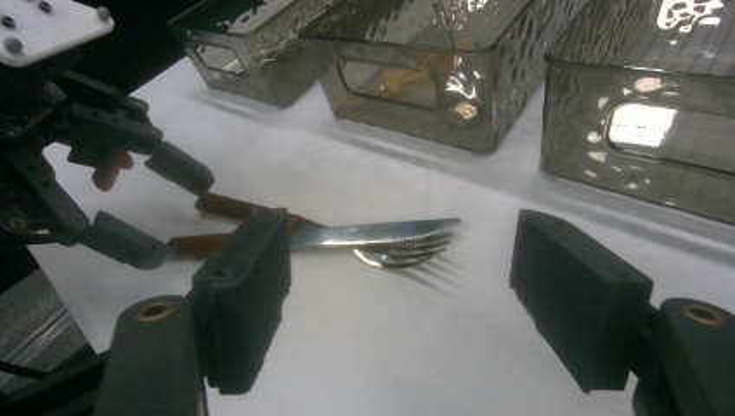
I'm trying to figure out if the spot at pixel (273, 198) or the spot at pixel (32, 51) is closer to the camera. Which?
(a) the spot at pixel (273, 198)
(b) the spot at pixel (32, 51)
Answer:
b
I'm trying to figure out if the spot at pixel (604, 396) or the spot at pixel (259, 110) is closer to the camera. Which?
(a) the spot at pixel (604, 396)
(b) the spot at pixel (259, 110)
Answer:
a
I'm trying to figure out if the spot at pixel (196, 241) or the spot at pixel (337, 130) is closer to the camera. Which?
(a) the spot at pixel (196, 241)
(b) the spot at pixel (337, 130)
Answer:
a
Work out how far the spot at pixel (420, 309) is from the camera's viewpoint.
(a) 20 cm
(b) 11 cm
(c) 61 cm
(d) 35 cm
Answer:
a
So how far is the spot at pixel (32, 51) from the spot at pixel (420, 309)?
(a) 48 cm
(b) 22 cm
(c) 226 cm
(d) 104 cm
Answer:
b
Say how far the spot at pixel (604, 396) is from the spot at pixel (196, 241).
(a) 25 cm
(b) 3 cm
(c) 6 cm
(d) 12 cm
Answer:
a
